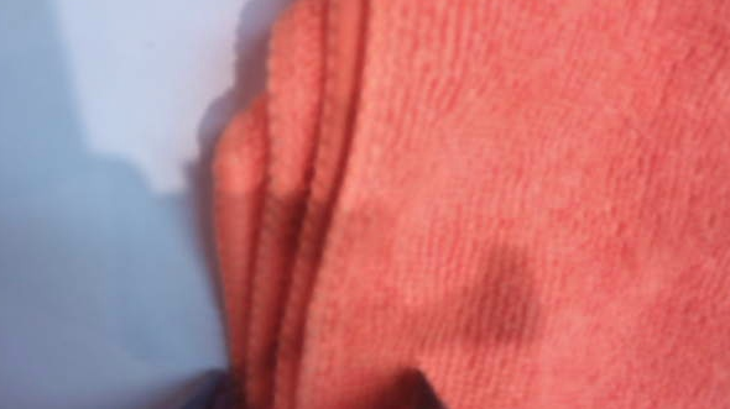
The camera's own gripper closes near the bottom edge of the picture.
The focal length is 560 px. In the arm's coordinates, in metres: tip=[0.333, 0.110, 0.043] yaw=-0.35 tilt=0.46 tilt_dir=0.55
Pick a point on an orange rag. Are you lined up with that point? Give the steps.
Orange rag: at (489, 177)
Spot straight below the gripper: (319, 394)
Error right in the image ≈ 0.029 m
Error up in the image ≈ 0.037 m
Image right, in the arm's axes = (cos(yaw), sin(yaw)) = (cos(-0.35), sin(-0.35)) = (0.939, -0.343)
Image up, in the arm's axes = (-sin(yaw), cos(yaw)) = (0.343, 0.939)
Move = error right × image right + error up × image up = 0.029 × (0.939, -0.343) + 0.037 × (0.343, 0.939) = (0.040, 0.025) m
New position = tip + move = (0.333, 0.110) + (0.040, 0.025) = (0.373, 0.135) m
Length of the move = √(0.040² + 0.025²) = 0.047 m
Lined up (within 0.02 m)? 0.047 ≥ 0.02, so no
